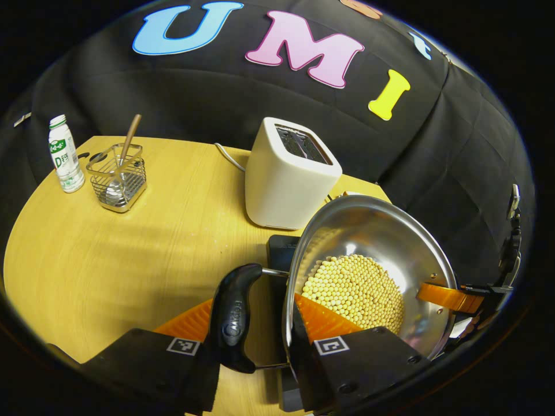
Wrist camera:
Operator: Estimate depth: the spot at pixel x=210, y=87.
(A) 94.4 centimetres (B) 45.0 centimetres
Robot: B
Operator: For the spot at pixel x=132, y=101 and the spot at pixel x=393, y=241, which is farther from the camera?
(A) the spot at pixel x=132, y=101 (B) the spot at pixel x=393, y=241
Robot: A
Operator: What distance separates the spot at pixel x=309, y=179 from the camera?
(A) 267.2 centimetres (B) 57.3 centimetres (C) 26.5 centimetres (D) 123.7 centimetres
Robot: C
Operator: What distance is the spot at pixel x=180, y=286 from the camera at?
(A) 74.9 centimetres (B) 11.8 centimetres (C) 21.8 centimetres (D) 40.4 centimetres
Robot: C
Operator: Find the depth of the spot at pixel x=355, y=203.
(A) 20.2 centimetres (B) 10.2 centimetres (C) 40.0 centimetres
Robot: A
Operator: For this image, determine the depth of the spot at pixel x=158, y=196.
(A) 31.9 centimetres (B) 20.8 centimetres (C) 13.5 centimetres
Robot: A
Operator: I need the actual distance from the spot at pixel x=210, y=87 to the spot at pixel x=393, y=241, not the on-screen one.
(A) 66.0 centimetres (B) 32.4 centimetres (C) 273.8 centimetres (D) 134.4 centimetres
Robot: A
